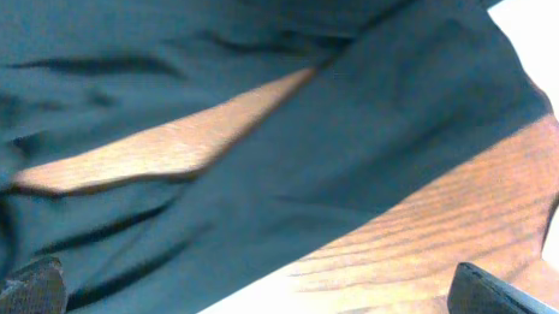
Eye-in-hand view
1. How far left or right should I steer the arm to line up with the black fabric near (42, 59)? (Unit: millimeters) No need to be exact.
left: 157 mm
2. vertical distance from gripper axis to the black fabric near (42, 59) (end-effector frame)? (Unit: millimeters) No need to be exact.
up: 13 mm
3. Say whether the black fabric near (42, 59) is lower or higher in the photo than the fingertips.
higher
